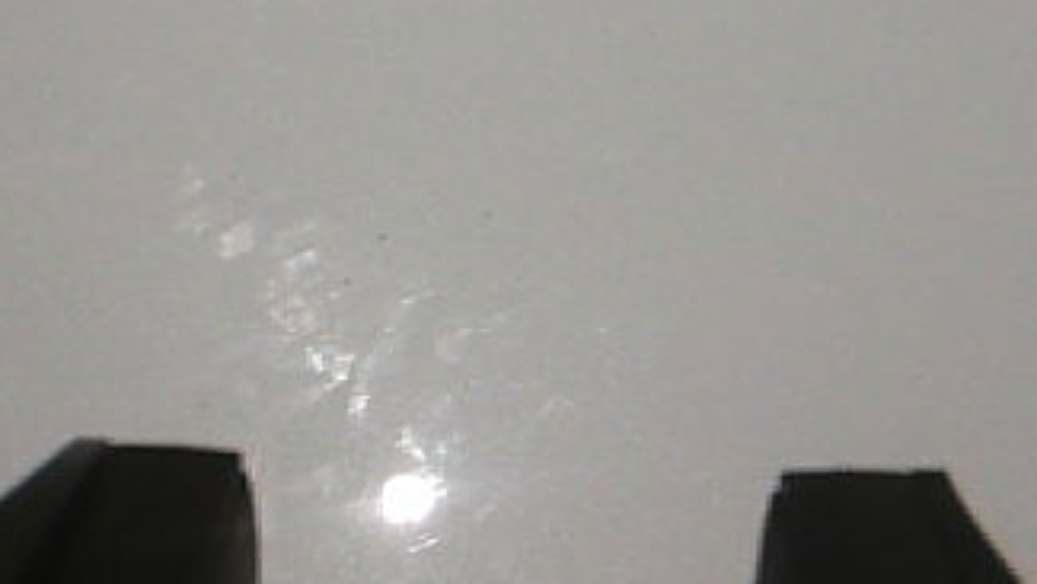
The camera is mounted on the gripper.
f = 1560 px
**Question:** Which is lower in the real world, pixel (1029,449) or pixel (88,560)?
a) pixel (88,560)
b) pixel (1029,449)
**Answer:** b) pixel (1029,449)

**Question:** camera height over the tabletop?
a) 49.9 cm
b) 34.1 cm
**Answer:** b) 34.1 cm

